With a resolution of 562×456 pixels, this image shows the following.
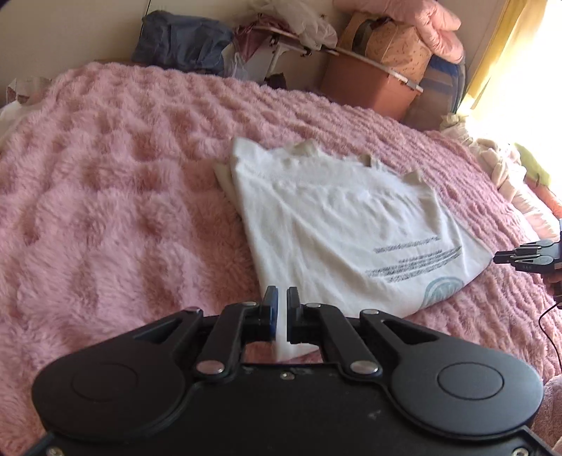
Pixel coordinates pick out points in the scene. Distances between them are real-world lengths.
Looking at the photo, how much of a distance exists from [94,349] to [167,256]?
0.15m

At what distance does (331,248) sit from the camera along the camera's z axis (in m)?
0.27

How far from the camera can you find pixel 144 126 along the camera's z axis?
1.057 feet

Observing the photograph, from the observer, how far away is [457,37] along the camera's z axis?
114.5 centimetres

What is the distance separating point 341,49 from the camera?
133.2 centimetres

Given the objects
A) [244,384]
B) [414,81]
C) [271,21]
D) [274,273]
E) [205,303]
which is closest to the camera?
[244,384]

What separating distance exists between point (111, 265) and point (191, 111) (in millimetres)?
317

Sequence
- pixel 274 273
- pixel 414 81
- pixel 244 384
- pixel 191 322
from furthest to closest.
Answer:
pixel 414 81
pixel 274 273
pixel 191 322
pixel 244 384

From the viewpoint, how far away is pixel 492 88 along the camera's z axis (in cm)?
112.4

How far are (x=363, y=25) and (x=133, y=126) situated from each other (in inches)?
61.24

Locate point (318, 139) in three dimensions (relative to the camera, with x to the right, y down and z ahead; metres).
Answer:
(0.060, -0.183, 0.506)

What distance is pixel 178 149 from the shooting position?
12.45 inches

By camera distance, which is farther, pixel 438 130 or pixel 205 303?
pixel 438 130

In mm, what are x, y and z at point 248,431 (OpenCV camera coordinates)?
(-8, 41, 41)

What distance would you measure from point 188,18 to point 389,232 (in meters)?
1.40

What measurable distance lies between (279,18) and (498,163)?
143.5 cm

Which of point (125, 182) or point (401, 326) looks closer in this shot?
point (401, 326)

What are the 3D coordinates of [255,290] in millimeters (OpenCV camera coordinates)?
(-30, 54, 227)

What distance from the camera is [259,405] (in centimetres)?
4.8

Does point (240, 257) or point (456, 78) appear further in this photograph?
point (456, 78)

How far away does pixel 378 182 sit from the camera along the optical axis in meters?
0.45

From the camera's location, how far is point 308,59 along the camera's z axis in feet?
4.90

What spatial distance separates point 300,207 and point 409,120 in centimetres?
165.6
